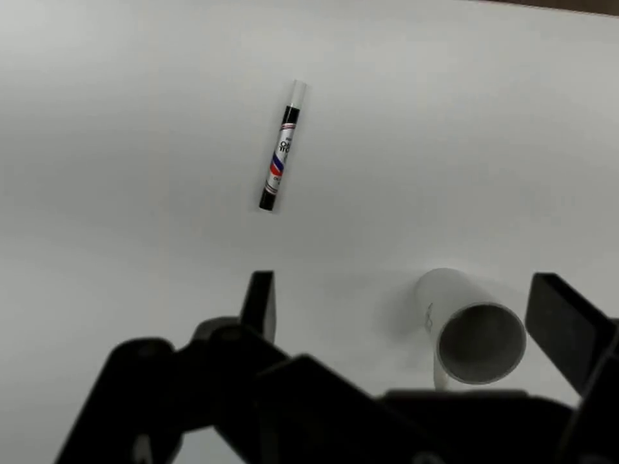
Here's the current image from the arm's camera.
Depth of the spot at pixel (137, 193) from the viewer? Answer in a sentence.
The spot at pixel (137, 193) has a depth from the camera of 53 cm.
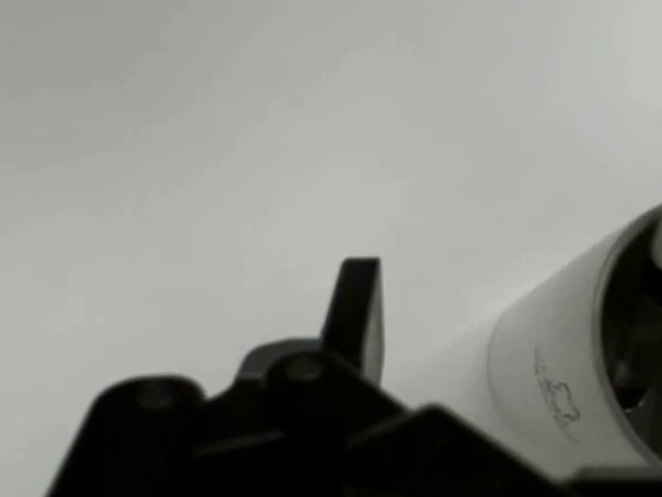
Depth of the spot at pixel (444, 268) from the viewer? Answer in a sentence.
The spot at pixel (444, 268) has a depth from the camera of 34 cm.
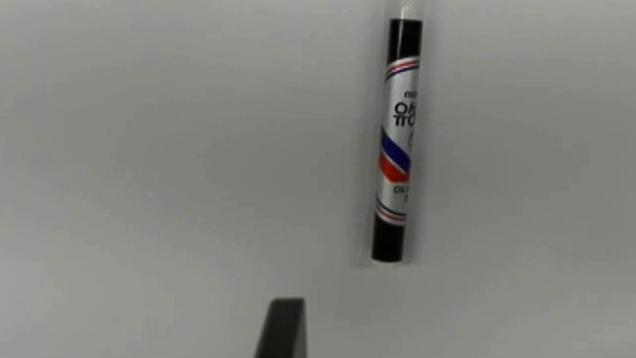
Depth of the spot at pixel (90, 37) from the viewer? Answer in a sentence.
The spot at pixel (90, 37) has a depth from the camera of 36 cm.
